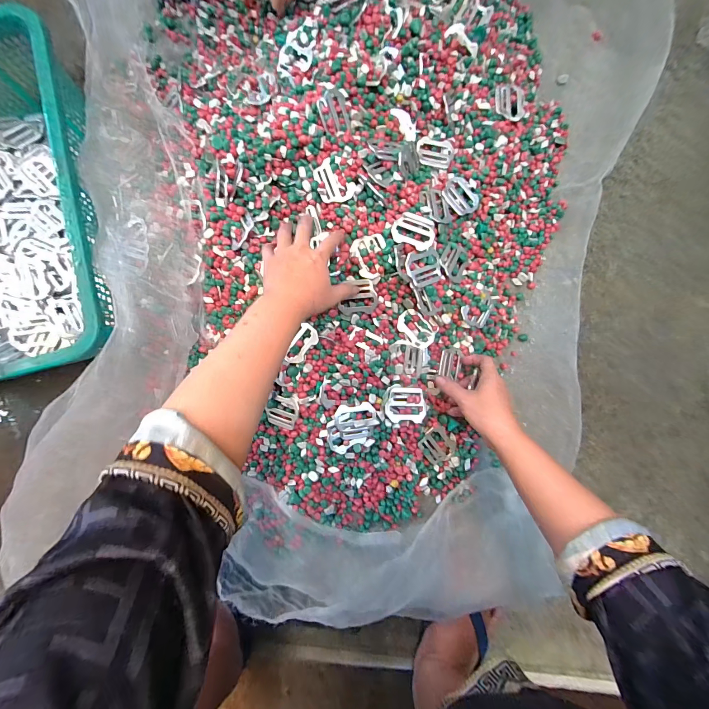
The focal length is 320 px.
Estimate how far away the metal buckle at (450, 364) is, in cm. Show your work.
Edge pixels: (452, 347), (452, 380)
Actual span ≈ 4.8 cm
Apparent span = 380 - 347 = 33 px
Distance = focal length × actual span / apparent span = 320 × 4.8 / 33 = 46.5 cm
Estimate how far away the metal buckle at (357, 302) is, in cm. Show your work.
Edge pixels: (337, 305), (377, 305)
Actual span ≈ 5.6 cm
Apparent span = 377 - 337 = 40 px
Distance = focal length × actual span / apparent span = 320 × 5.6 / 40 = 44.8 cm
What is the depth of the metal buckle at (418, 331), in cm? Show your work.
Edge pixels: (400, 314), (431, 344)
Actual span ≈ 6.1 cm
Apparent span = √((431 - 400)² + (344 - 314)²) = 43 px
Distance = focal length × actual span / apparent span = 320 × 6.1 / 43 = 45.4 cm
